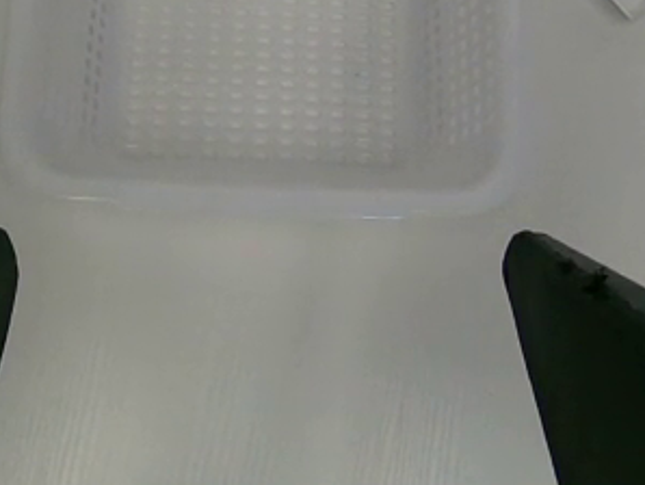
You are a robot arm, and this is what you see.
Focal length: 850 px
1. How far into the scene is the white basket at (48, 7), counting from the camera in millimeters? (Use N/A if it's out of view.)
433 mm
